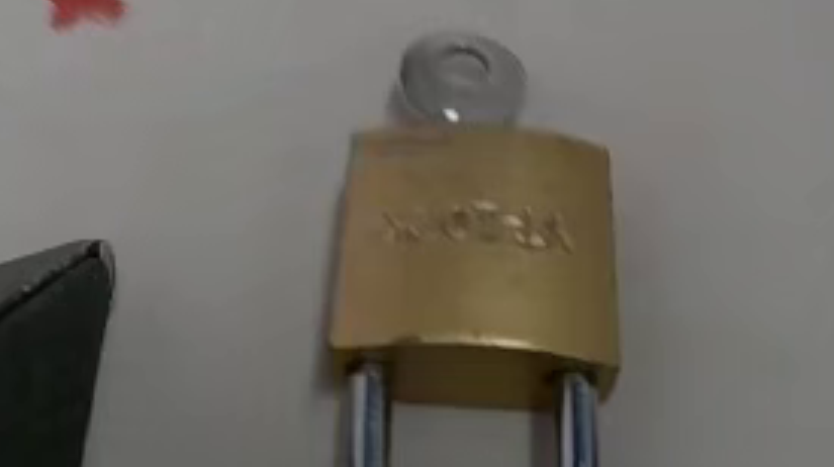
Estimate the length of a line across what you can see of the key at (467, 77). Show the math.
True span ≈ 1.2 cm
Edge pixels: (398, 77), (523, 77)
Span in the image = 523 - 398 = 125 px
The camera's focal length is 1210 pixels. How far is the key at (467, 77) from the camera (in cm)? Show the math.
Distance from the camera = focal length * true span / span in the image = 1210 * 1.2 / 125 = 11.6 cm
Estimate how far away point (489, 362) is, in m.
0.093
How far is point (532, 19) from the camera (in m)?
0.125
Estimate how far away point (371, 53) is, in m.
0.123
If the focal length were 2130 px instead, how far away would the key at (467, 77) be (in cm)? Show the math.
Distance from the camera = focal length * true span / span in the image = 2130 * 1.2 / 125 = 20.4 cm
